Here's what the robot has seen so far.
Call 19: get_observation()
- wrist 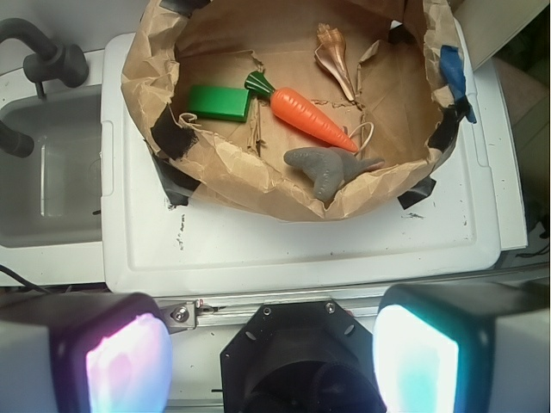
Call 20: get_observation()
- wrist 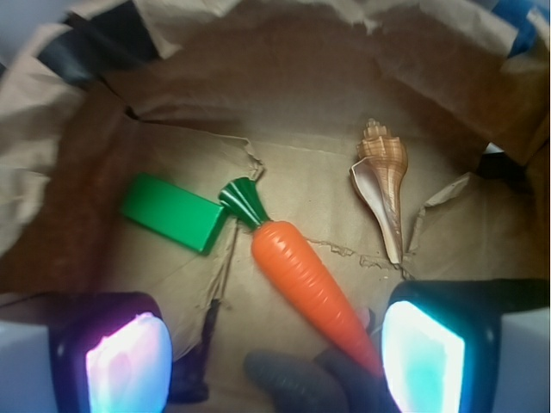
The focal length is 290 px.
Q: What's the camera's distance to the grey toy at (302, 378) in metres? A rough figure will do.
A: 0.12
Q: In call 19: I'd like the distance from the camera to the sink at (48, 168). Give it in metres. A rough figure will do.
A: 0.37
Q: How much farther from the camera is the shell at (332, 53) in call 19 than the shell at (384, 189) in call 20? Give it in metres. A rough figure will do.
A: 0.12
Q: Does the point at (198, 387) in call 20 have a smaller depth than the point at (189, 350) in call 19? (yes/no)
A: Yes
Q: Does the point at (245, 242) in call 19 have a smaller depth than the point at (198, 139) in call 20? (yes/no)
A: No
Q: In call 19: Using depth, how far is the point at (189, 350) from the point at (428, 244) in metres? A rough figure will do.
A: 0.26
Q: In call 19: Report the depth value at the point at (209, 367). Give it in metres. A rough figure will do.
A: 0.28
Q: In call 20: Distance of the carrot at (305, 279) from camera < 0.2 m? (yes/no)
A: Yes
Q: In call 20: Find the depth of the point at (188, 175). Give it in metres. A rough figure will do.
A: 0.19
